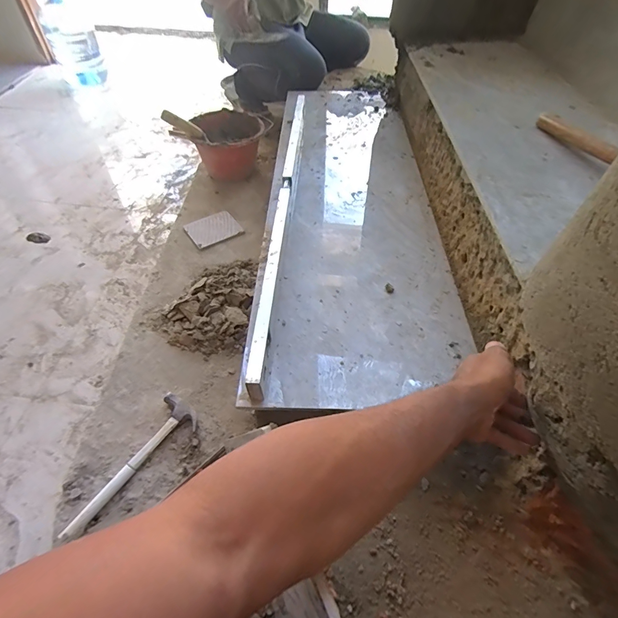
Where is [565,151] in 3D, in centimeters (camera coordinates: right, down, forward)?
(44.6, -27.3, 64.2)

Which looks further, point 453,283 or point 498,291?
point 453,283

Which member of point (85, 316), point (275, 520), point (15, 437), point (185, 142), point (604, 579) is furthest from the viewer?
point (185, 142)

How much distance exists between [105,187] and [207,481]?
63.28 inches

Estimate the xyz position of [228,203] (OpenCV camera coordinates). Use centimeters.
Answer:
(-26.3, -34.7, 121.0)

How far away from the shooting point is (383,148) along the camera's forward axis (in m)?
1.005

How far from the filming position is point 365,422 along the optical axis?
0.297 meters

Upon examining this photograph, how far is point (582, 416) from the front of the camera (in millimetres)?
328

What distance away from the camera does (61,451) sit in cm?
84.3

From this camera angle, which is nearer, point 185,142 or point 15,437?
point 15,437

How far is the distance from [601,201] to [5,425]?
3.843 feet

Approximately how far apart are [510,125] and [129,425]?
3.075 feet

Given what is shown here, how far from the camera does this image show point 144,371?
807mm

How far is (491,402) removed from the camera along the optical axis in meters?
0.365

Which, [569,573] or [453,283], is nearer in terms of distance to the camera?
[569,573]

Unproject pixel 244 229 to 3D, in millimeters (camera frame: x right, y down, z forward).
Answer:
(-196, -243, 1123)

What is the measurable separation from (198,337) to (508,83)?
93.3cm

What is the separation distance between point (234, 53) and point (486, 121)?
3.487ft

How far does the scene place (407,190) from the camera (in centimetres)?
87.1

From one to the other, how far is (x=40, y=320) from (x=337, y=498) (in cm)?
114.4

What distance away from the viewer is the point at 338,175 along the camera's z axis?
910 millimetres

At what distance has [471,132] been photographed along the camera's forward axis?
69.2 centimetres

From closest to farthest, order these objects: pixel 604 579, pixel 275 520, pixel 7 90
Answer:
pixel 275 520, pixel 604 579, pixel 7 90
